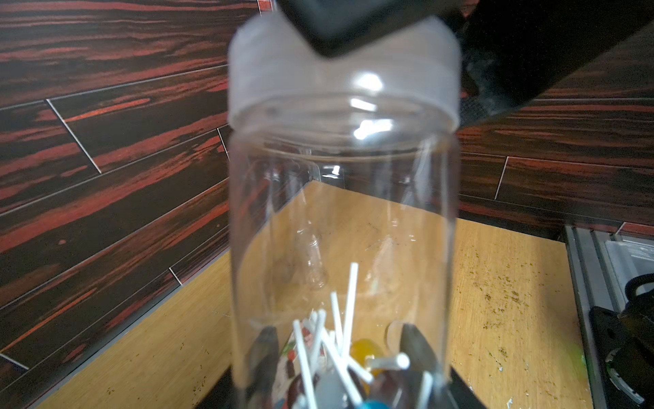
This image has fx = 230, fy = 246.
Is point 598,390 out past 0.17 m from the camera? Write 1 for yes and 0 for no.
1

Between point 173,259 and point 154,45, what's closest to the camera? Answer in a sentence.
Point 154,45 is nearer the lens.

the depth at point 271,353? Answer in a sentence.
It's about 0.078 m away.

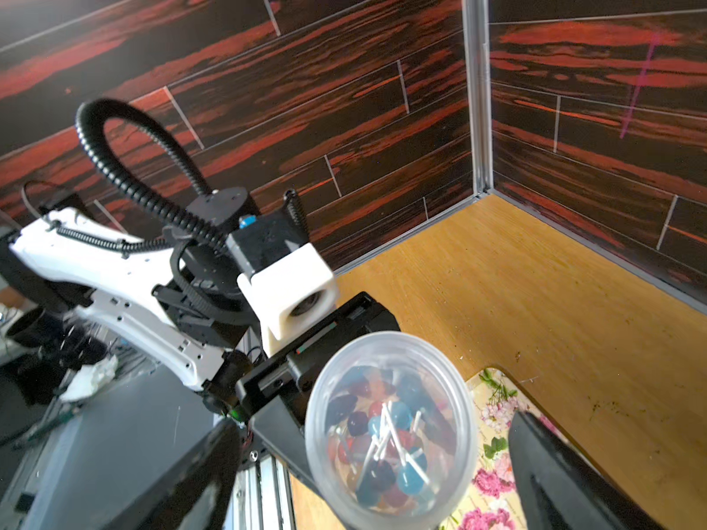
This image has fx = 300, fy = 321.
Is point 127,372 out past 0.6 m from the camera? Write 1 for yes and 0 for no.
1

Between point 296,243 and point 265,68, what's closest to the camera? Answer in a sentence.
Point 296,243 is nearer the lens.

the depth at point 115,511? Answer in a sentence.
It's about 0.553 m away.

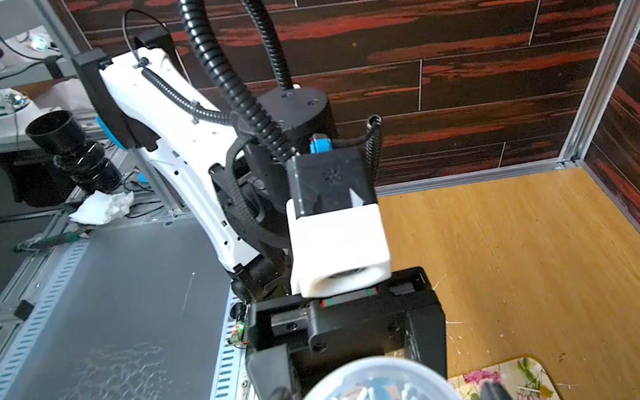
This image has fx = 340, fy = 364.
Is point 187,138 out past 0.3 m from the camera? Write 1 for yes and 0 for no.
1

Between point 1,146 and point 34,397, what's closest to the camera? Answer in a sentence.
Point 34,397 is nearer the lens.

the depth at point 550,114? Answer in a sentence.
It's about 0.738 m away.

